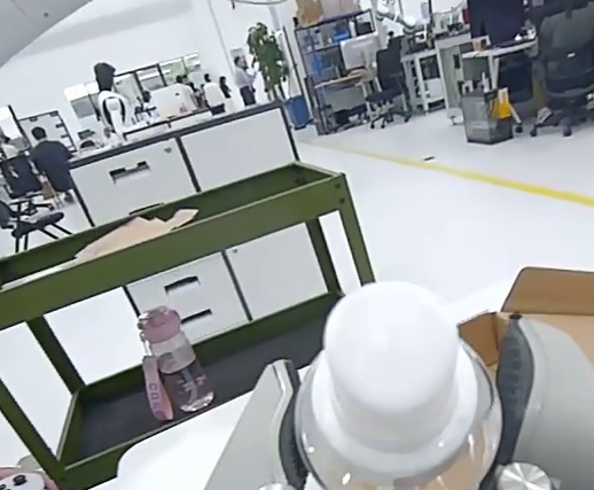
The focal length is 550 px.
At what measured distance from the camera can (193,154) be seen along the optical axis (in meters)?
1.898

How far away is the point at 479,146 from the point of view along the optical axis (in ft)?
15.622

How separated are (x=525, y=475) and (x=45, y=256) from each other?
117.2 centimetres

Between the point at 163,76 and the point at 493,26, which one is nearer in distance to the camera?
the point at 493,26

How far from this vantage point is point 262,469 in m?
0.096

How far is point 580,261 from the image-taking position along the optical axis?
2.099 metres

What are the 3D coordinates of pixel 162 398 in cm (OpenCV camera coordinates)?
(-27.7, 30.8, 113.5)

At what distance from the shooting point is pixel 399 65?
6.468 meters

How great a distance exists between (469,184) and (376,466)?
381.5 cm

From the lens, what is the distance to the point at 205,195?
1.197 m

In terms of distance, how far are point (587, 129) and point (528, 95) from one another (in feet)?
2.405

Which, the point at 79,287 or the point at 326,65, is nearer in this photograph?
the point at 79,287

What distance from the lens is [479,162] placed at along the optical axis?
4.232 metres

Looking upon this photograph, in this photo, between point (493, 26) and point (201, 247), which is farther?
point (493, 26)

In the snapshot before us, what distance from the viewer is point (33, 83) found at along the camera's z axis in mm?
6840

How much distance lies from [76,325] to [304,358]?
2535 millimetres

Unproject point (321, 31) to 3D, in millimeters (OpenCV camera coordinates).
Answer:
(265, -2301, 6657)

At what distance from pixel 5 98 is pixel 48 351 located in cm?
632.4

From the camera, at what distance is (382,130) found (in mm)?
6657

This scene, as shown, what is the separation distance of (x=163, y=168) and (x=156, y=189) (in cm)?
7.0

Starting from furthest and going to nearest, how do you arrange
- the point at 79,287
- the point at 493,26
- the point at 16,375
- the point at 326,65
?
1. the point at 326,65
2. the point at 493,26
3. the point at 16,375
4. the point at 79,287

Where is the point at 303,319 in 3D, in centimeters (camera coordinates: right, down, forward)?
(0.2, 18.5, 139.4)

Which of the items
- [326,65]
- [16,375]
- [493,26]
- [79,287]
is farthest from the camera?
[326,65]
